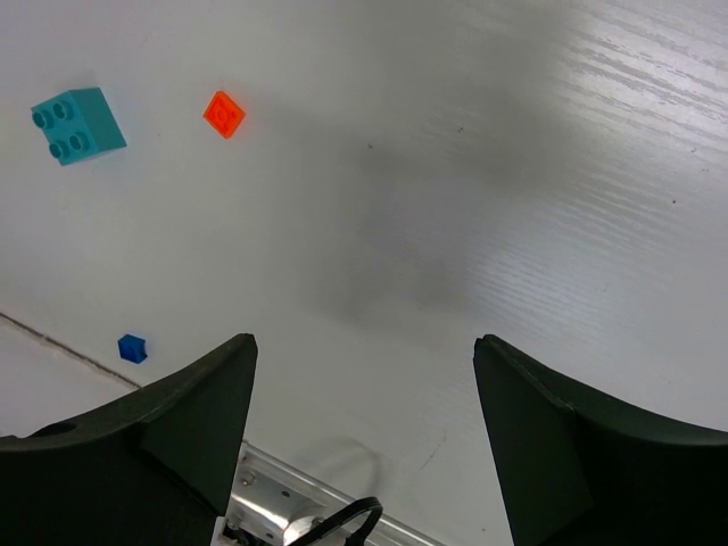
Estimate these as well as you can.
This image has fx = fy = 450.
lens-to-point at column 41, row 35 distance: 23.1 centimetres
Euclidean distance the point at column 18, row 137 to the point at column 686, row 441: 34.4 centimetres
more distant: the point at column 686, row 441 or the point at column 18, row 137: the point at column 18, row 137
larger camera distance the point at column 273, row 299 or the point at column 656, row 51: the point at column 273, row 299
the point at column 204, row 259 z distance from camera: 26.3 centimetres
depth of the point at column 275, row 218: 23.6 centimetres
